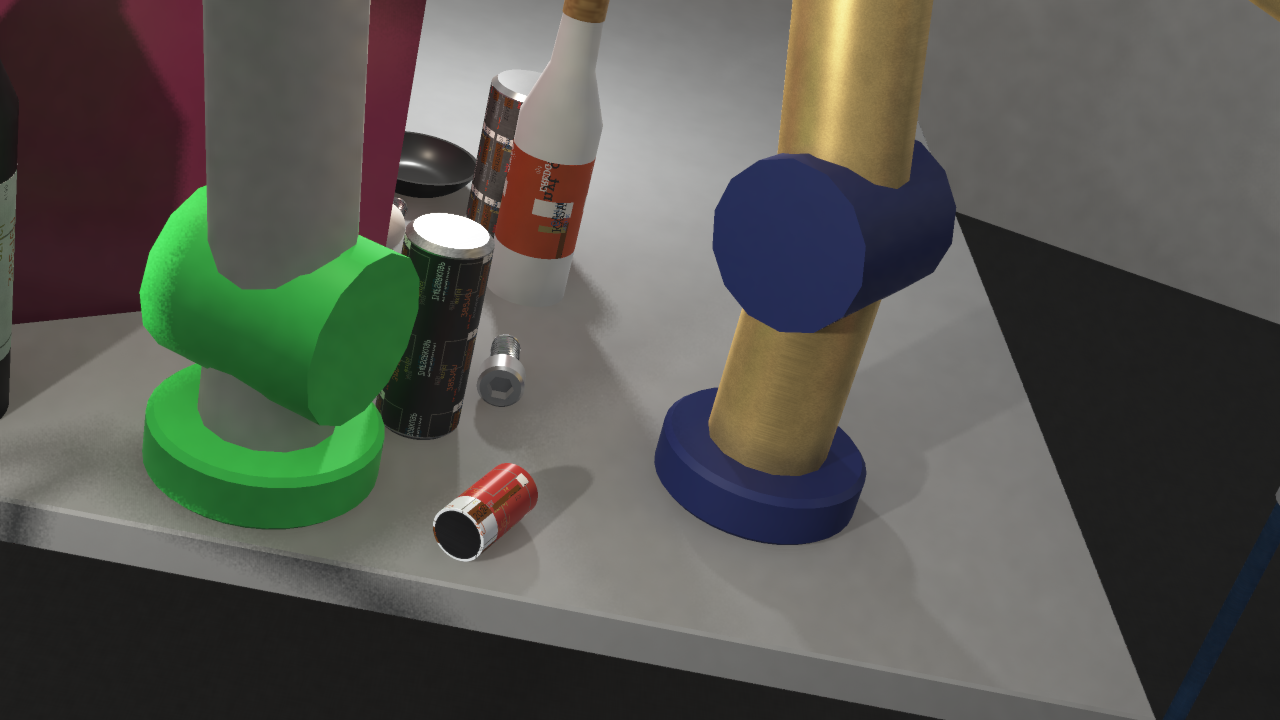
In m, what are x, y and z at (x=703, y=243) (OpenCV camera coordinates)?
(0.054, -0.098, 1.303)

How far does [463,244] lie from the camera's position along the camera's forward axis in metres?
0.896

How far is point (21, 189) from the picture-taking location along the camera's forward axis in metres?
0.918

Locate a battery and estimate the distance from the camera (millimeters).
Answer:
(485, 512), 853 millimeters

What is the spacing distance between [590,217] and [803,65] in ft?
1.539

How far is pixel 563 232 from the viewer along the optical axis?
3.651ft

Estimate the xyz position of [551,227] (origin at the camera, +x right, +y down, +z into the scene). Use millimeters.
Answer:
(-63, -95, 1106)

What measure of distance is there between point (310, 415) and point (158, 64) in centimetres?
26.1

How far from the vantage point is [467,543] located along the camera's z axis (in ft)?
2.795

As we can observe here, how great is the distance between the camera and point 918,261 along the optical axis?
89.6cm

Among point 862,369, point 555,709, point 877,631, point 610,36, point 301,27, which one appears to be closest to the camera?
point 301,27

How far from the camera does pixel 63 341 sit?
3.143ft

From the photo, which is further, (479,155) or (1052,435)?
(1052,435)

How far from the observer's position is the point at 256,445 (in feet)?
2.770

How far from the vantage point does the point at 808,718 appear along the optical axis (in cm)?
218.9

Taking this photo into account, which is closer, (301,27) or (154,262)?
(301,27)

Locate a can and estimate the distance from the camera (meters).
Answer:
(439,326), 0.910 meters

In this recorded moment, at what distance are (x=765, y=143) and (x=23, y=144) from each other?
31.90 inches

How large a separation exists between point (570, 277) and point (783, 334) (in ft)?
1.061
